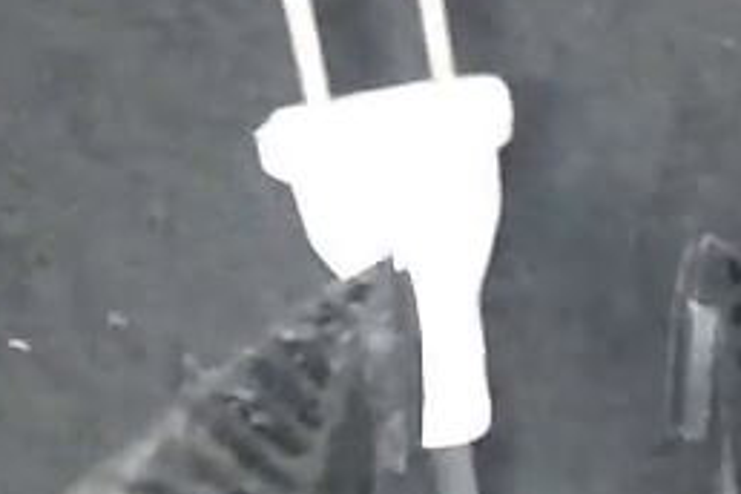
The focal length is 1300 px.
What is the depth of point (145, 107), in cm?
13.6
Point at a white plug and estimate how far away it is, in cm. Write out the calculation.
Location: (392, 168)
Edges: (315, 245), (509, 134)
Size in the image = sqrt((509 - 315)^2 + (245 - 134)^2) = 224 px
True size: about 2.3 cm
Distance from the camera = focal length * true size / size in the image = 1300 * 2.3 / 224 = 13.3 cm
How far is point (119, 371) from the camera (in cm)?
14.4
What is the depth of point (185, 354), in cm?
14.4
